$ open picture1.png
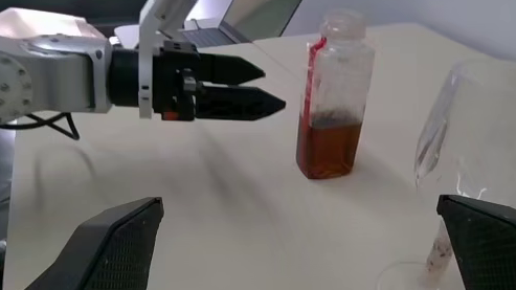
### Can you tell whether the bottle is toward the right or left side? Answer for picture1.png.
Right

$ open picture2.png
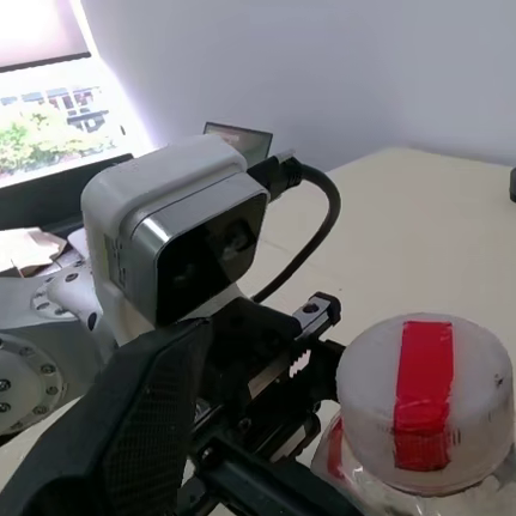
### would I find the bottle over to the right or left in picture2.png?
Right

